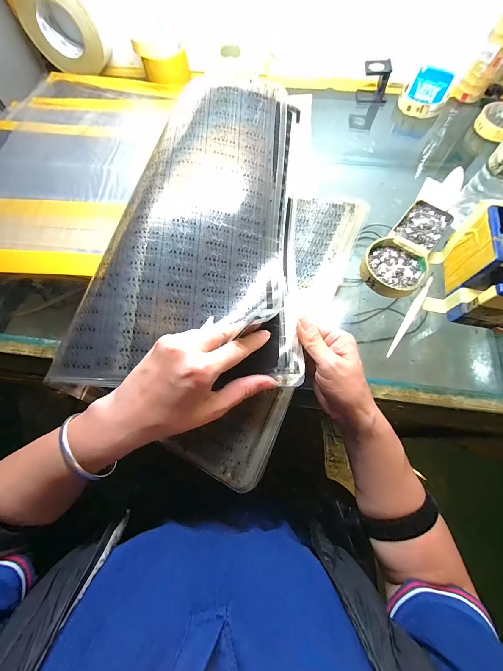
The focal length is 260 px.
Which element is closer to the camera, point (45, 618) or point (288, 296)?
point (45, 618)

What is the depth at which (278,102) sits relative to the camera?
33.7 centimetres

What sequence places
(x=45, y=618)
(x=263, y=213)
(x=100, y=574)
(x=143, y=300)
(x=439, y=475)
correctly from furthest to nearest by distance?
(x=439, y=475) → (x=263, y=213) → (x=143, y=300) → (x=100, y=574) → (x=45, y=618)

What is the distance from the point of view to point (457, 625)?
0.212m

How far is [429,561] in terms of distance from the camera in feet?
0.832

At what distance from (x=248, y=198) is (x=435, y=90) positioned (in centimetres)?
46.5

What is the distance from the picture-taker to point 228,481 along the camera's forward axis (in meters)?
0.241

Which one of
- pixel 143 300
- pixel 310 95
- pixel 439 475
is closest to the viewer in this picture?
pixel 143 300

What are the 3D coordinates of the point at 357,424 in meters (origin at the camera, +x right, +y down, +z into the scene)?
(0.105, 0.088, 0.259)

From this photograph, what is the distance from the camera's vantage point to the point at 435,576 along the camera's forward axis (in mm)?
248

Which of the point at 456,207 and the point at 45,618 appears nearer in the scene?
the point at 45,618

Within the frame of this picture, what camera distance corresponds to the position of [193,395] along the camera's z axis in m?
0.202

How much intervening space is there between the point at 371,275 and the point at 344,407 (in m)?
0.186

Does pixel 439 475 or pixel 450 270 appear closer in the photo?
pixel 450 270

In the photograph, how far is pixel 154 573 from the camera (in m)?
0.196

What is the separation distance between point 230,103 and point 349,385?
357mm

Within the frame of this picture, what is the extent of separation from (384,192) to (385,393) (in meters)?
0.585

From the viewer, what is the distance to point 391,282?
0.352 m

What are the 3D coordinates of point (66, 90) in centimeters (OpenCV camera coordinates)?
(-38.4, -51.0, 54.8)

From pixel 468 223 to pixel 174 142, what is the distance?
1.229 ft

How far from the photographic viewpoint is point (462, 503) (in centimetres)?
101.2

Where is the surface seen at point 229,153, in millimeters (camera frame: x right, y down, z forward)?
(-26, -215, 312)

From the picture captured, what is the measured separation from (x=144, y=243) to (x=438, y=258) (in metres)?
0.392
